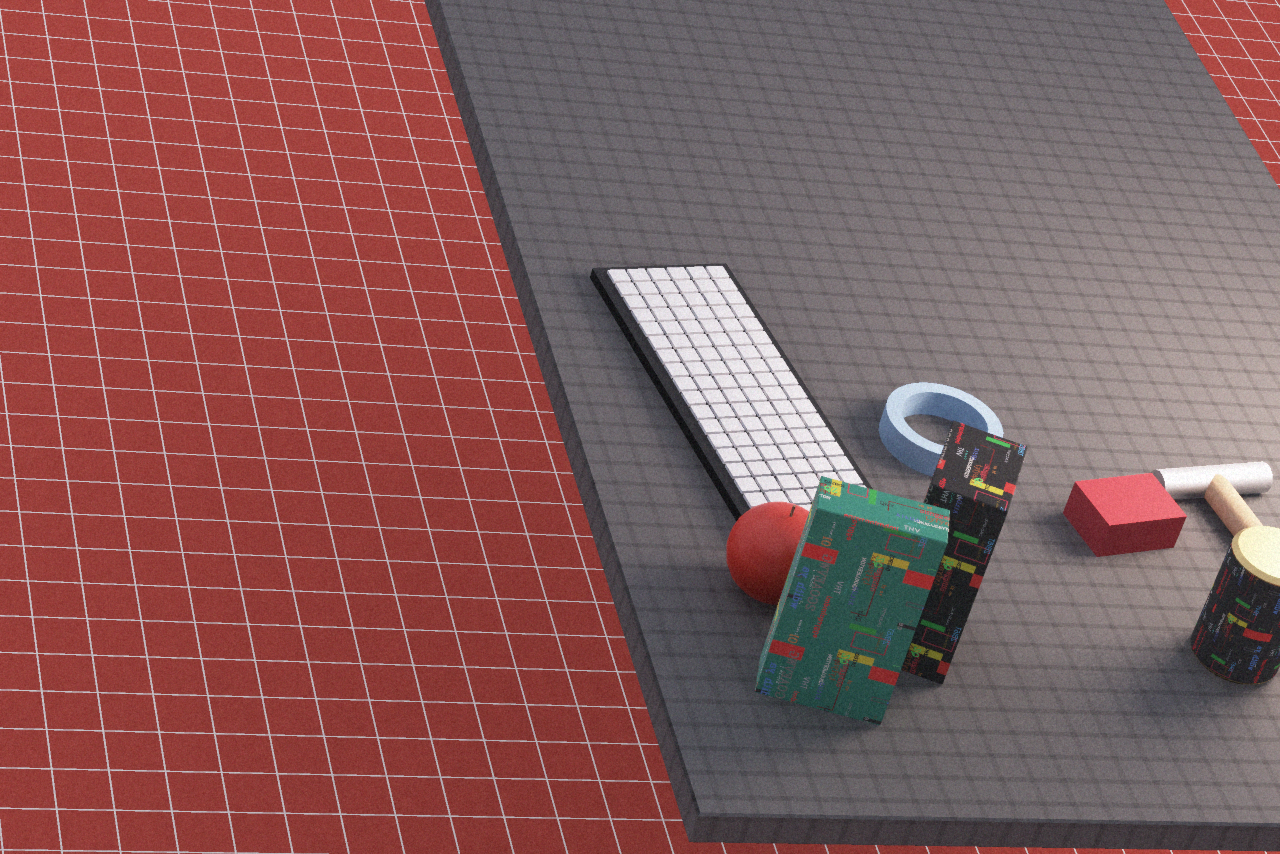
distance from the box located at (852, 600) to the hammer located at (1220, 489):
0.51 meters
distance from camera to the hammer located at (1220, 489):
2.99 meters
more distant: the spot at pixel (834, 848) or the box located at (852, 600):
the spot at pixel (834, 848)
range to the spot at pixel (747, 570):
2.72 meters
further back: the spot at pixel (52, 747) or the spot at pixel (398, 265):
the spot at pixel (398, 265)
